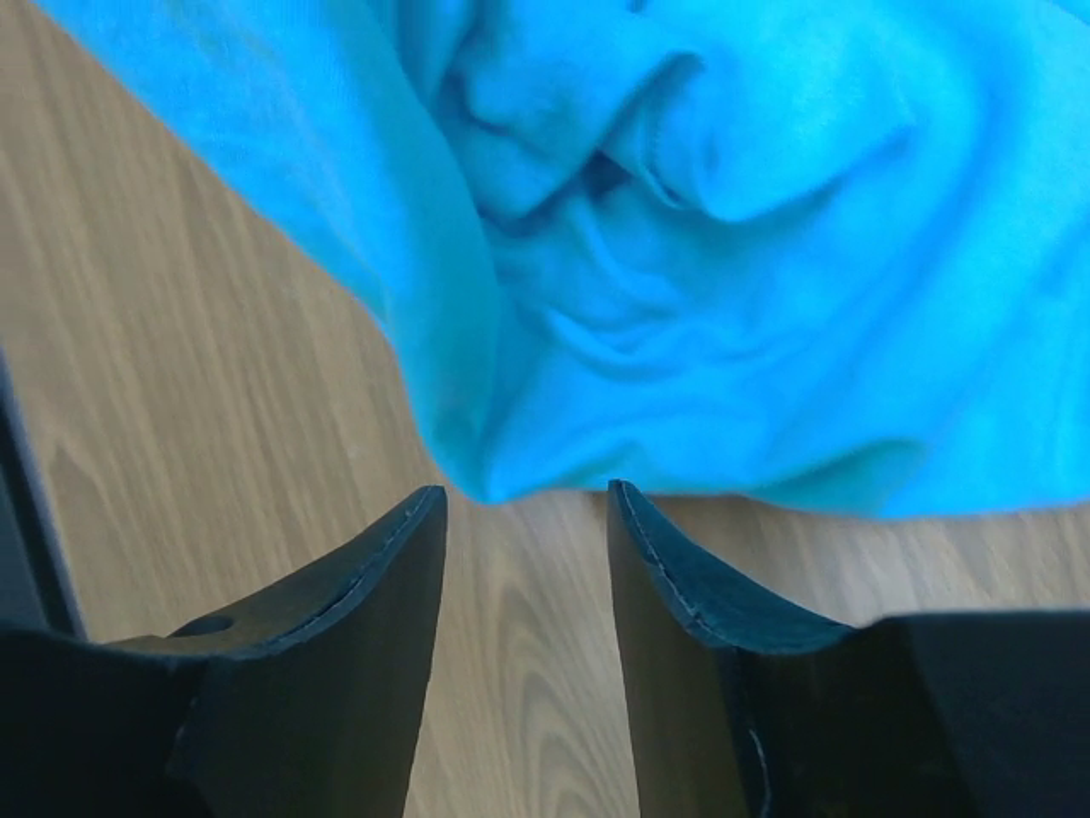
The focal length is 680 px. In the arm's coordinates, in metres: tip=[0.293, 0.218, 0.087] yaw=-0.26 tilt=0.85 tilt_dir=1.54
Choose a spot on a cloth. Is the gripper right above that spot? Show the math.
Cloth: at (758, 247)
Where the gripper would land: (575, 469)
Error right in the picture ≈ 0.051 m
Error up in the picture ≈ 0.061 m
Picture right, in the arm's axes = (cos(yaw), sin(yaw)) = (cos(-0.26), sin(-0.26)) = (0.966, -0.257)
Picture up, in the arm's axes = (-sin(yaw), cos(yaw)) = (0.257, 0.966)
Move = error right · picture right + error up · picture up = 0.051 · (0.966, -0.257) + 0.061 · (0.257, 0.966) = (0.065, 0.046) m
Goal = tip + move = (0.293, 0.218) + (0.065, 0.046) = (0.358, 0.264) m
Distance to move = √(0.065² + 0.046²) = 0.080 m
Lined up (within 0.02 m)? 0.080 ≥ 0.02, so no
